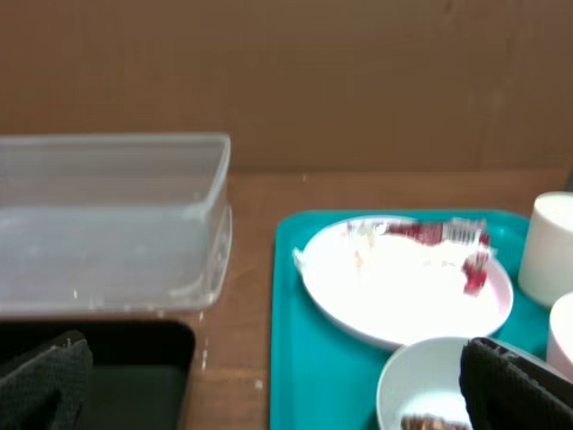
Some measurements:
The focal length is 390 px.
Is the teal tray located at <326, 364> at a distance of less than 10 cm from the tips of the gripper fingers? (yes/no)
no
